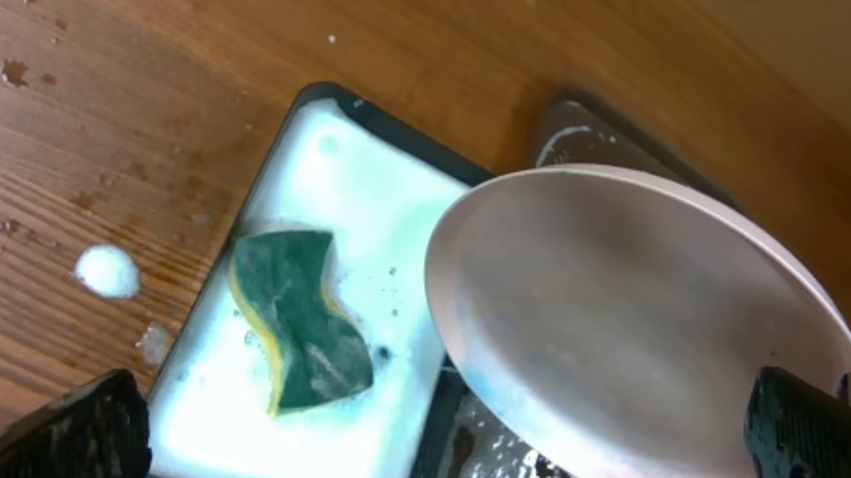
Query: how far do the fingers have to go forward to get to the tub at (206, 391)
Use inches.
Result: 8.0in.
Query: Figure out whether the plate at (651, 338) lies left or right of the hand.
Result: Right.
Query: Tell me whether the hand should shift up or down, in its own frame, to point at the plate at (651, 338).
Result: Down.
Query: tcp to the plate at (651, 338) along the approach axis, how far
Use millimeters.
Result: 122mm.
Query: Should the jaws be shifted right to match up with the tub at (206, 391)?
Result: No.
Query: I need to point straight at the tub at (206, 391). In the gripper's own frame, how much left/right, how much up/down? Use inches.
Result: 5.8in to the left; 7.9in down.
